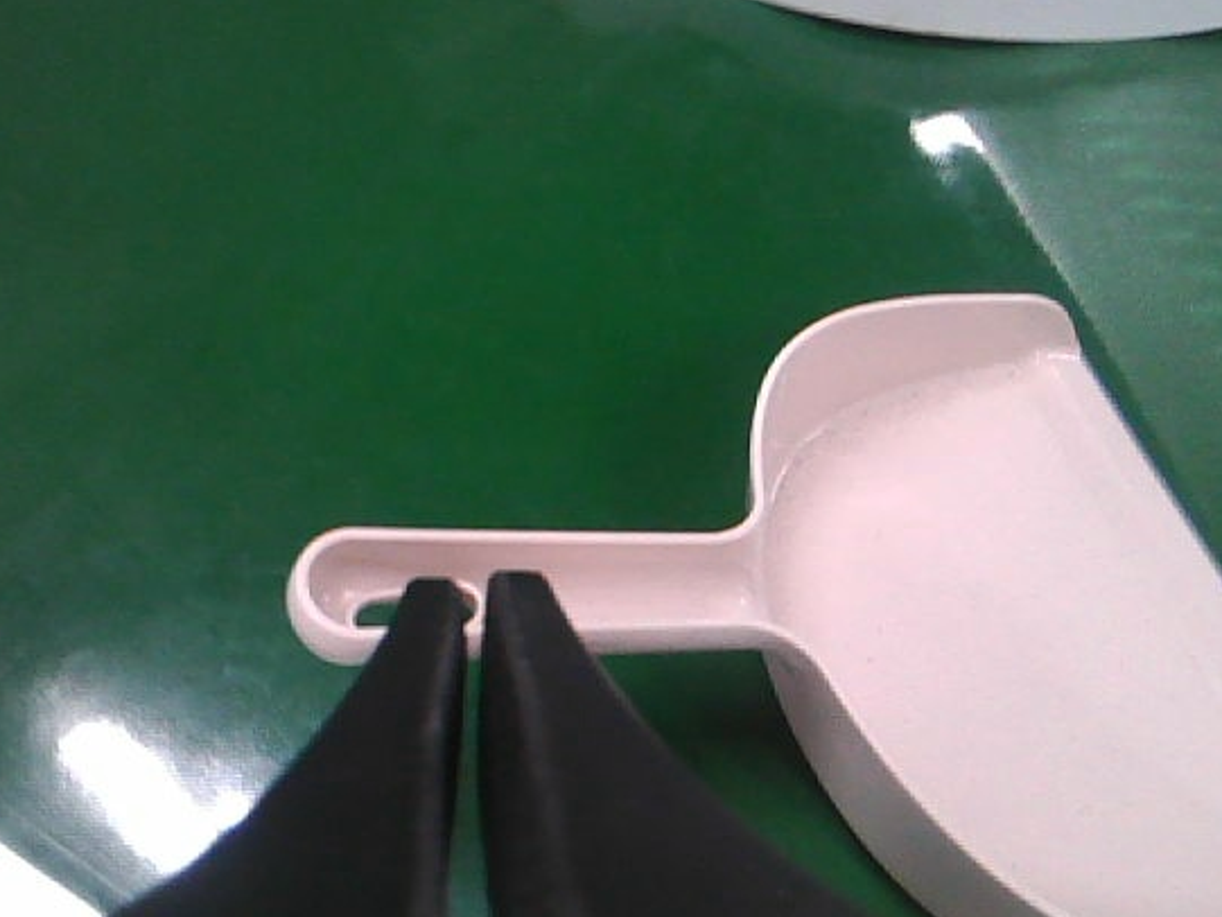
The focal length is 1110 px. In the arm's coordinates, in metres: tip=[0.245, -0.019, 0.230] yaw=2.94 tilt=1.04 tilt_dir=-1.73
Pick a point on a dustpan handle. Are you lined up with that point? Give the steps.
Dustpan handle: at (638, 590)
Spot straight below the gripper: (477, 648)
Error right in the picture ≈ 0.037 m
Error up in the picture ≈ 0.079 m
Picture right, in the arm's axes = (cos(yaw), sin(yaw)) = (cos(2.94), sin(2.94)) = (-0.980, 0.200)
Picture up, in the arm's axes = (-sin(yaw), cos(yaw)) = (-0.200, -0.980)
Move = error right × picture right + error up × picture up = 0.037 × (-0.980, 0.200) + 0.079 × (-0.200, -0.980) = (-0.052, -0.070) m
New position = tip + move = (0.245, -0.019) + (-0.052, -0.070) = (0.193, -0.089) m
Length of the move = √((-0.052)² + (-0.070)²) = 0.087 m
Lined up (within 0.02 m)? 0.087 ≥ 0.02, so no
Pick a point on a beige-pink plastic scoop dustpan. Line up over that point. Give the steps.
Beige-pink plastic scoop dustpan: at (974, 588)
Spot straight below the gripper: (477, 648)
Error right in the picture ≈ 0.151 m
Error up in the picture ≈ 0.112 m
Picture right, in the arm's axes = (cos(yaw), sin(yaw)) = (cos(2.94), sin(2.94)) = (-0.980, 0.200)
Picture up, in the arm's axes = (-sin(yaw), cos(yaw)) = (-0.200, -0.980)
Move = error right × picture right + error up × picture up = 0.151 × (-0.980, 0.200) + 0.112 × (-0.200, -0.980) = (-0.170, -0.080) m
New position = tip + move = (0.245, -0.019) + (-0.170, -0.080) = (0.075, -0.099) m
Length of the move = √((-0.170)² + (-0.080)²) = 0.188 m
Lined up before moving (within 0.02 m)? 0.188 ≥ 0.02, so no
